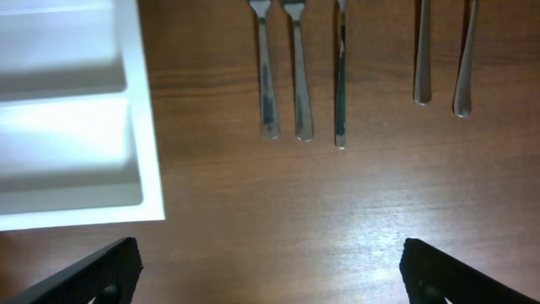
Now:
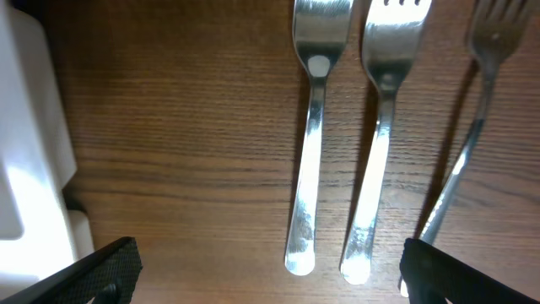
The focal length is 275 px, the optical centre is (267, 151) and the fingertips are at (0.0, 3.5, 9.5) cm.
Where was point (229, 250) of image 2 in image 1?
[229, 129]
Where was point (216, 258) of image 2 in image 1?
[221, 137]
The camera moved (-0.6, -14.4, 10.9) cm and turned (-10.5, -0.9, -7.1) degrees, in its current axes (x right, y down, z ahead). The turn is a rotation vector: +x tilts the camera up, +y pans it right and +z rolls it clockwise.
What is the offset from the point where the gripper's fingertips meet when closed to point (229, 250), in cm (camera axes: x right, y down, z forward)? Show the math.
In image 1: (229, 129)
Lens distortion: small
With the camera's turn undone = (229, 129) rotated by (10.5, 0.9, 7.1) degrees = (238, 73)
Parallax in y = 73 - 250 = -177 px
Pixels from centre = 73 - 151 = -78 px
Depth = (focal length * move down - pixels from centre * move ahead) / parallax = (275 * (-14.4) - (-78) * 10.9) / (-177) = (-3960 - (-850.2)) / (-177) = -3109.8 / (-177) = 17.6 cm
Right of the camera = (x - centre x) * depth / focal length = (229 - 267) * 17.6 / 275 = -2.4 cm
Down from the camera = (y - centre y) * depth / focal length = (250 - 151) * 17.6 / 275 = 6.3 cm
Offset = (right, down, depth) - fingertips = (-2.4, 6.3, 17.6) - (0.0, 3.5, 9.5) = (-2.4, 2.8, 8.1) cm
If I closed now, would that point be between the fingertips? no
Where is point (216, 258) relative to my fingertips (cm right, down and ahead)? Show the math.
In image 1: (221, 137)
Lens distortion: small
With the camera's turn undone = (221, 137) rotated by (10.5, 0.9, 7.1) degrees = (229, 80)
Parallax in y = 80 - 258 = -178 px
Pixels from centre = 80 - 151 = -71 px
Depth = (focal length * move down - pixels from centre * move ahead) / parallax = (275 * (-14.4) - (-71) * 10.9) / (-178) = (-3960 - (-773.9)) / (-178) = -3186.1 / (-178) = 17.9 cm
Right of the camera: about -3.4 cm
Down from the camera: about 7.1 cm
Offset = (right, down, depth) - fingertips = (-3.4, 7.1, 17.9) - (0.0, 3.5, 9.5) = (-3.4, 3.6, 8.4) cm
If I closed now, would that point be between the fingertips? no
